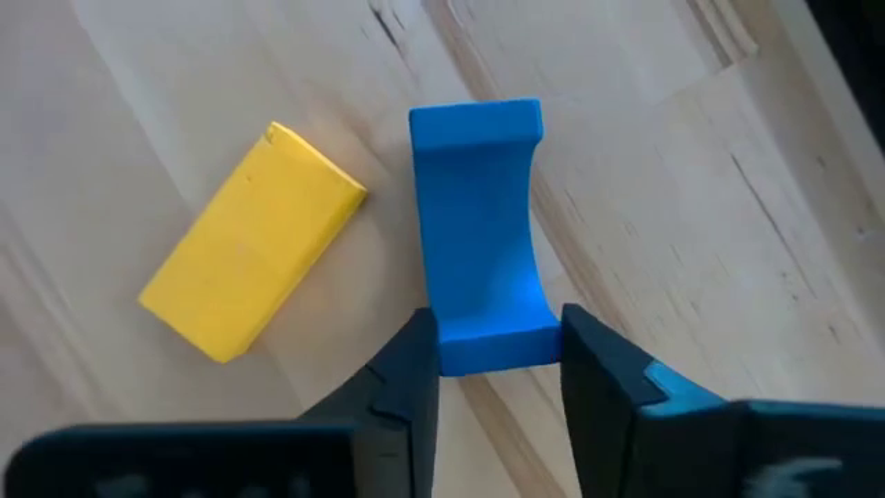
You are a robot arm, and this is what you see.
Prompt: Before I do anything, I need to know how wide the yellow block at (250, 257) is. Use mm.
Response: 31 millimeters

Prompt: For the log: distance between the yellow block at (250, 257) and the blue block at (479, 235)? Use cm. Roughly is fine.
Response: 6 centimeters

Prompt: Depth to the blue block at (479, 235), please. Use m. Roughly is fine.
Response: 0.11 meters

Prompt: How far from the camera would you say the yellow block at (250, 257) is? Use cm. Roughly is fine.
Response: 12 centimeters

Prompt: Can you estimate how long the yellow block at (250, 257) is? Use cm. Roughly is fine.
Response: 6 centimeters

